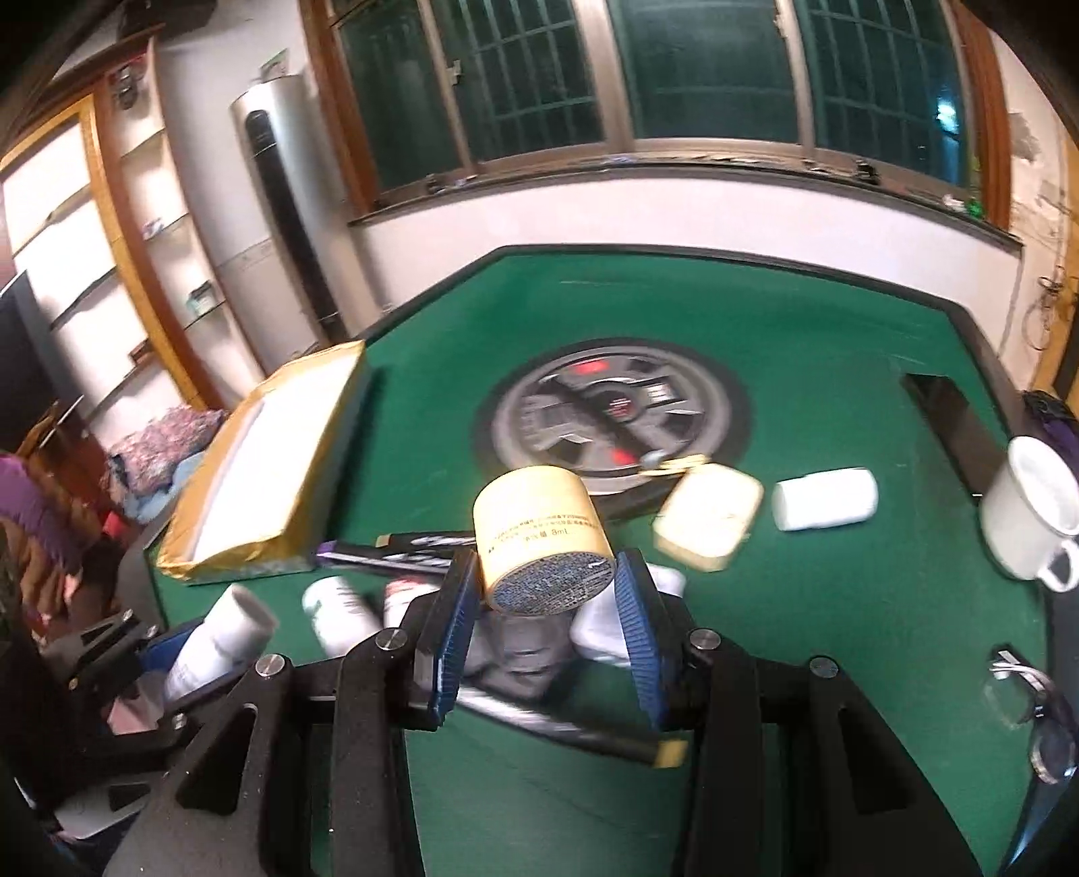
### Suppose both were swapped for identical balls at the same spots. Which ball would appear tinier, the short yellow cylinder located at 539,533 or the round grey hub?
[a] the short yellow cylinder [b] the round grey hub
b

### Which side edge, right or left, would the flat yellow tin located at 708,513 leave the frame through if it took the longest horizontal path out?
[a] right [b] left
b

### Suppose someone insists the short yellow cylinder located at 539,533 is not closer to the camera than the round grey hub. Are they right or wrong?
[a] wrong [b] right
a

